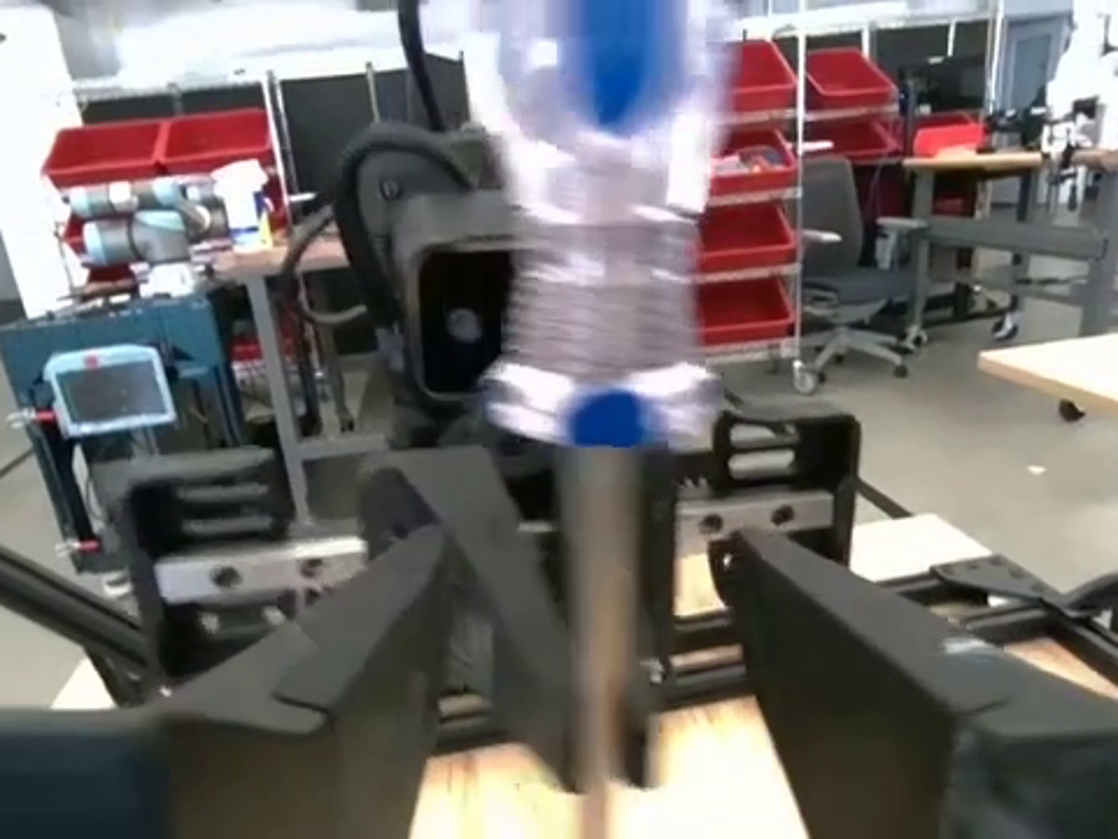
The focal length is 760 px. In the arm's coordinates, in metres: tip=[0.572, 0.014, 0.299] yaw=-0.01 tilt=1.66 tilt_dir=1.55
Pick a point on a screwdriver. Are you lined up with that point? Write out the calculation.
Screwdriver: at (590, 280)
Where the gripper would land, going straight down: (611, 664)
Gap right in the picture: about 0.002 m
Gap up in the picture: about -0.018 m (measured in the arm's xy plane; from this camera angle, the point appears above the landing spot)
Picture right, in the arm's axes = (cos(yaw), sin(yaw)) = (cos(-0.01), sin(-0.01)) = (1.000, -0.010)
Picture up, in the arm's axes = (-sin(yaw), cos(yaw)) = (0.010, 1.000)
Move = gap right * picture right + gap up * picture up = 0.002 * (1.000, -0.010) + (-0.018) * (0.010, 1.000) = (0.002, -0.018) m
Target = tip + move = (0.572, 0.014) + (0.002, -0.018) = (0.574, -0.004) m
Distance to move = sqrt(0.002^2 + (-0.018)^2) = 0.018 m
Lined up (within 0.02 m)? 0.018 < 0.02, so yes
